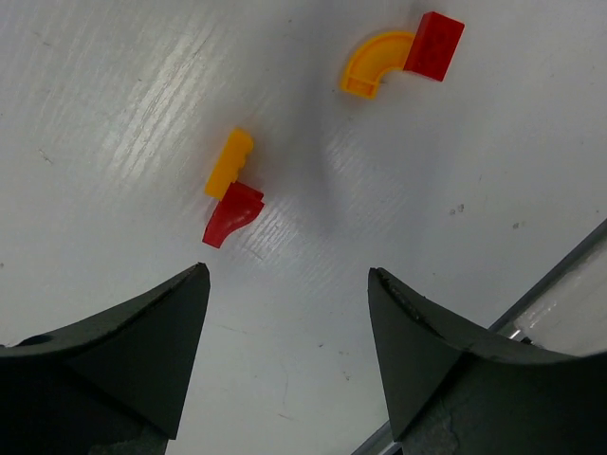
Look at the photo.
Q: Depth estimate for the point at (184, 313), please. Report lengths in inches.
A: 4.7
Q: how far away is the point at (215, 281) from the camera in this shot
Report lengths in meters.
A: 0.211
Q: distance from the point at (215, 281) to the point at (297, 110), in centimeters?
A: 10.4
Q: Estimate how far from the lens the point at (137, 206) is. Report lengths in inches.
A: 7.4
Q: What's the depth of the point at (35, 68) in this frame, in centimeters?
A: 15.8
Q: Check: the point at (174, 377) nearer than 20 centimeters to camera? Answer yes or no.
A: yes
